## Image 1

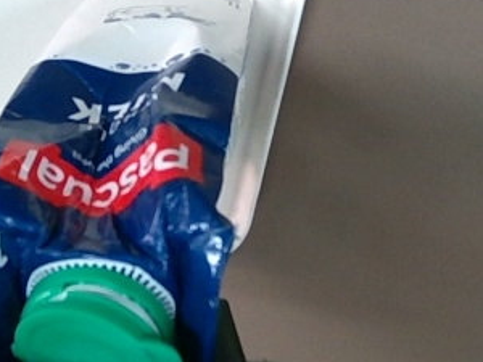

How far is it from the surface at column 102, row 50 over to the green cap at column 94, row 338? 81 millimeters
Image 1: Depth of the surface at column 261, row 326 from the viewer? 357 millimeters
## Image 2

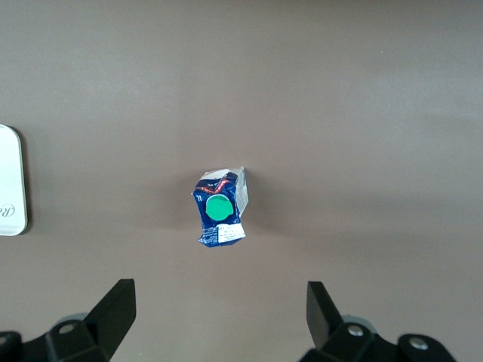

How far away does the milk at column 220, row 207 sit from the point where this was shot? 371 millimeters
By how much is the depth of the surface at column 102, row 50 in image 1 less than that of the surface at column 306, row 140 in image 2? 381 millimeters
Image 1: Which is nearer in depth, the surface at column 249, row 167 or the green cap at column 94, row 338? the green cap at column 94, row 338
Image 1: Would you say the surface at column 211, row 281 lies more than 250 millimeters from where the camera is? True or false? false
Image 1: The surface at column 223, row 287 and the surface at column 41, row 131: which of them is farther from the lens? the surface at column 223, row 287
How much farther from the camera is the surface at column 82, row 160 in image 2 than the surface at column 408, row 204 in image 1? 237 millimeters
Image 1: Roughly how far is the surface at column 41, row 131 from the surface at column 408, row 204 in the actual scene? 230 millimeters
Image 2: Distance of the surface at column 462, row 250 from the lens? 574 millimeters
